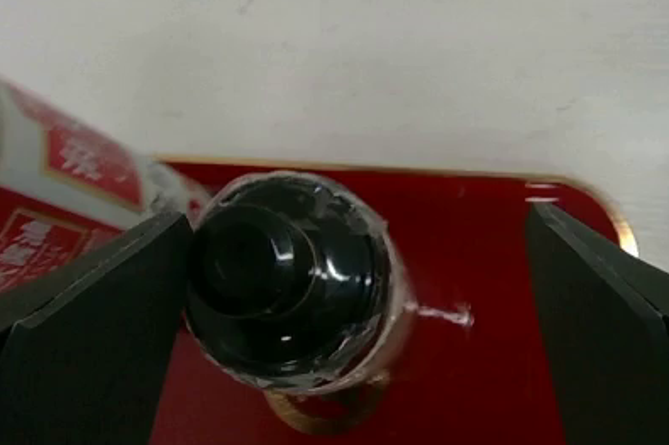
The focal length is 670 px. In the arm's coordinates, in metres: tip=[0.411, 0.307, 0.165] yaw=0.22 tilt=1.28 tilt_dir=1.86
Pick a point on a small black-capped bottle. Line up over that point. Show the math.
Small black-capped bottle: at (298, 291)
Spot straight below the gripper: (357, 223)
Error right in the image ≈ -0.010 m
Error up in the image ≈ -0.016 m
Image right, in the arm's axes = (cos(yaw), sin(yaw)) = (cos(0.22), sin(0.22)) = (0.976, 0.218)
Image up, in the arm's axes = (-sin(yaw), cos(yaw)) = (-0.218, 0.976)
Move = error right × image right + error up × image up = -0.010 × (0.976, 0.218) + (-0.016) × (-0.218, 0.976) = (-0.006, -0.018) m
Goal = tip + move = (0.411, 0.307) + (-0.006, -0.018) = (0.405, 0.289) m
Distance to move = √((-0.006)² + (-0.018)²) = 0.019 m
Lined up before moving (within 0.02 m)? 0.019 < 0.02, so yes
